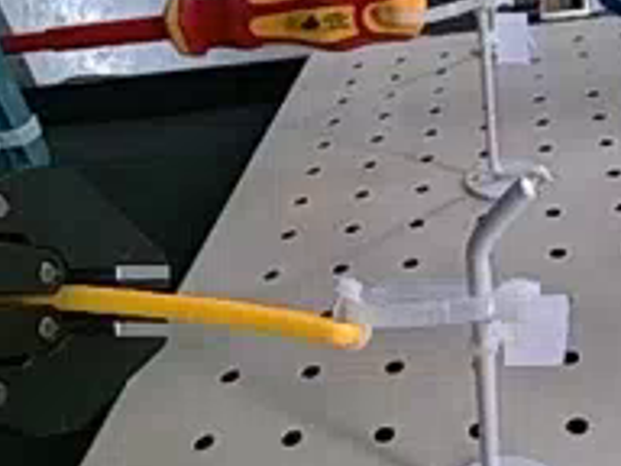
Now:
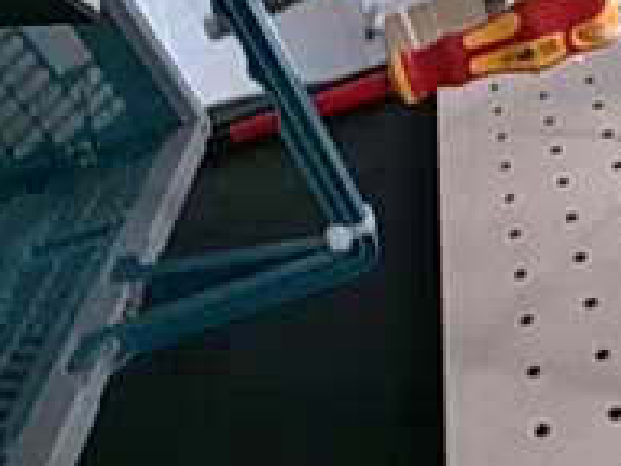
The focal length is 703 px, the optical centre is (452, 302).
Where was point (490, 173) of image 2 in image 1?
[295, 175]
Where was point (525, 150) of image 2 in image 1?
[340, 160]
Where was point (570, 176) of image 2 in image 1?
[372, 191]
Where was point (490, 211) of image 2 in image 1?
[274, 210]
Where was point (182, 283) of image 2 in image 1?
out of view
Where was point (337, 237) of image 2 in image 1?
out of view
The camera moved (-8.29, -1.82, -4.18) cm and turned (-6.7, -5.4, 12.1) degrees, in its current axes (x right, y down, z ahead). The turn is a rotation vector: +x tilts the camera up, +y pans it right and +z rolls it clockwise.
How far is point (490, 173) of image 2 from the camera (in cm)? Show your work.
Match in image 1: (295, 175)
Lens distortion: small
Corrected for the turn = (295, 175) rotated by (6.7, 5.4, -12.1) degrees = (328, 121)
Disparity in x = 328 - 490 = -162 px
Pixels from centre = 328 - 452 = -124 px
Depth = (focal length * move right - pixels from centre * move ahead) / disparity = (703 * (-8.29) - (-124) * (-4.18)) / (-162) = (-5827.87 - 518.32) / (-162) = -6346.19 / (-162) = 39.2 cm
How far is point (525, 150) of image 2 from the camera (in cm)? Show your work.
Match in image 1: (340, 160)
Lens distortion: small
Corrected for the turn = (340, 160) rotated by (6.7, 5.4, -12.1) degrees = (368, 95)
Disparity in x = 368 - 525 = -157 px
Pixels from centre = 368 - 452 = -84 px
Depth = (focal length * move right - pixels from centre * move ahead) / disparity = (703 * (-8.29) - (-84) * (-4.18)) / (-157) = (-5827.87 - 351.12) / (-157) = -6178.99 / (-157) = 39.4 cm
